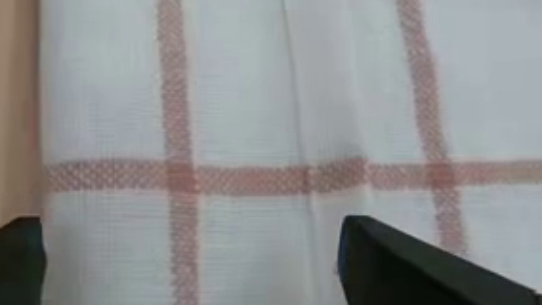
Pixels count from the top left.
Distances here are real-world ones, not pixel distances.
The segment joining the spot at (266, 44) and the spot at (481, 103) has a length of 0.057 m.
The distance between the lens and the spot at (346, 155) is 0.143 m.
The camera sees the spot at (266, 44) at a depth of 0.147 m.
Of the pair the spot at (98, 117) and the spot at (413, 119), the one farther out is the spot at (413, 119).
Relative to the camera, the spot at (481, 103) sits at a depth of 0.166 m.
